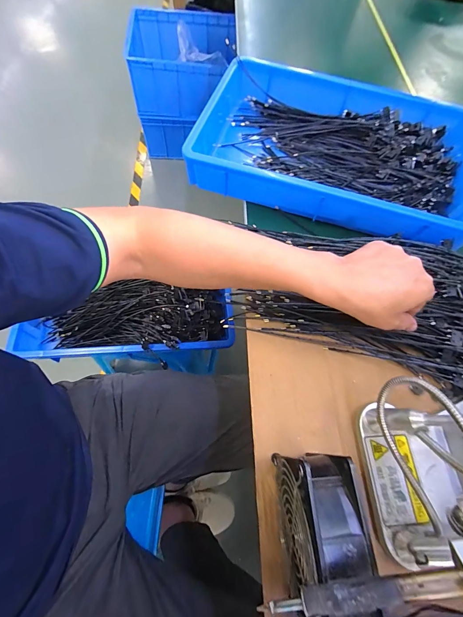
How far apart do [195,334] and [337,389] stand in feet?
1.04

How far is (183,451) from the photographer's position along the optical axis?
1.595 ft

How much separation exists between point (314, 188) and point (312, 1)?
100.8 cm

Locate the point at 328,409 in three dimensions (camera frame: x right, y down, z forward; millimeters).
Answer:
(115, 117, 365)

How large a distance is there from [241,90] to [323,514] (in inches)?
26.86

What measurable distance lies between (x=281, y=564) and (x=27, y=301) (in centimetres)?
31.6

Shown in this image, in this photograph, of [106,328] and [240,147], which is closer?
[240,147]

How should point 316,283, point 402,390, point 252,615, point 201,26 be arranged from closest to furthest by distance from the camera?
point 316,283
point 402,390
point 252,615
point 201,26

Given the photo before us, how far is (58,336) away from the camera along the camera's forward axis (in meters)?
0.63

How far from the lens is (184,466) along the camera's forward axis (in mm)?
495

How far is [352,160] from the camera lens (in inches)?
20.93

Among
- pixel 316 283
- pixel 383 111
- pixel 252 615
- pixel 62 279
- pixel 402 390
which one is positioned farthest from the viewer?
pixel 383 111

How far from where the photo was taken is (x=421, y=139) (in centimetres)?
52.7

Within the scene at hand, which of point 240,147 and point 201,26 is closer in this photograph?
point 240,147

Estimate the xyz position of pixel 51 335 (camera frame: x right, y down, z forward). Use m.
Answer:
(-0.384, 0.054, 0.647)

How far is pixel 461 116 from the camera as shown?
20.56 inches

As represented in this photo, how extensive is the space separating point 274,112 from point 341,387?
533 mm

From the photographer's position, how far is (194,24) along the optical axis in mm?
1358

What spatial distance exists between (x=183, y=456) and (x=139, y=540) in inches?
6.89

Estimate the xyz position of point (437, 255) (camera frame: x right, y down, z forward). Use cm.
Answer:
(27.8, -7.4, 40.4)

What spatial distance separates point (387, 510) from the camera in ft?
1.04

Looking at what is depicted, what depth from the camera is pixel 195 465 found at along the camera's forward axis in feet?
1.65
